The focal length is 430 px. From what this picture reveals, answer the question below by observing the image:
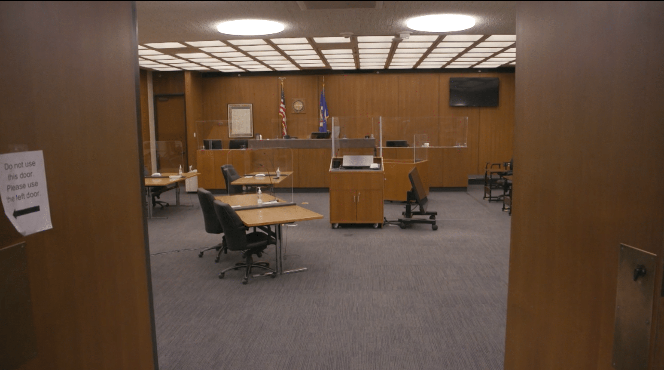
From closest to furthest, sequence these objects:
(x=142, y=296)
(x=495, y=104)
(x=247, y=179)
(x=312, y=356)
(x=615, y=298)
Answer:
(x=615, y=298) → (x=142, y=296) → (x=312, y=356) → (x=247, y=179) → (x=495, y=104)

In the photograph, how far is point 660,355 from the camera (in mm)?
1370

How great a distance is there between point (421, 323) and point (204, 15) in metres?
3.78

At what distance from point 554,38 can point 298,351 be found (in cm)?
273

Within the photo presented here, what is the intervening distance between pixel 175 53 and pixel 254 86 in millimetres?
3971

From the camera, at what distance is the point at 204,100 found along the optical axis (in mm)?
12727

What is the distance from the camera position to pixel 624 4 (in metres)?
1.19

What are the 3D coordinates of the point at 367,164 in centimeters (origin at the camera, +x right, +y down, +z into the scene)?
(59, -34, 729)

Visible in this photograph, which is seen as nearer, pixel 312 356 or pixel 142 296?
pixel 142 296

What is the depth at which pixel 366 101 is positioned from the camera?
12.5m

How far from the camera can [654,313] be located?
4.12 ft

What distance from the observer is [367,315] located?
154 inches

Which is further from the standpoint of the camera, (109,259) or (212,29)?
(212,29)

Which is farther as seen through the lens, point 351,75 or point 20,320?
point 351,75

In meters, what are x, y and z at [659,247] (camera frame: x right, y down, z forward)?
(0.91, 0.17, 1.21)

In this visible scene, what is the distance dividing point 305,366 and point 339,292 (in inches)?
56.3

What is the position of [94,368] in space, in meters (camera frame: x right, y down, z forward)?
(-0.85, 0.65, 1.54)

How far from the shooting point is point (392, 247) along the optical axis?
616cm

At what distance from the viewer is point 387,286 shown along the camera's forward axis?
4.60 m

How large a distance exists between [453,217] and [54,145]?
294 inches

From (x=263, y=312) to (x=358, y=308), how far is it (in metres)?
0.88

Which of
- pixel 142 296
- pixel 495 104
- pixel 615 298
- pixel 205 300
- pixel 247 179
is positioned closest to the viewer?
pixel 615 298

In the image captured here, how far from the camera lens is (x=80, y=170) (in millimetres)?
1435
